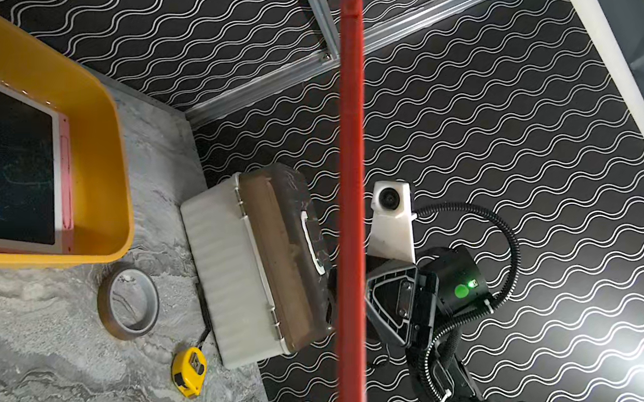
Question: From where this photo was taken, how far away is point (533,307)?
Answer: approximately 677 millimetres

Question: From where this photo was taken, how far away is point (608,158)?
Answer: approximately 659 millimetres

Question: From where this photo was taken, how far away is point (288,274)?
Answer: approximately 612 millimetres

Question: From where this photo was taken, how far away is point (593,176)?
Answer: approximately 664 millimetres

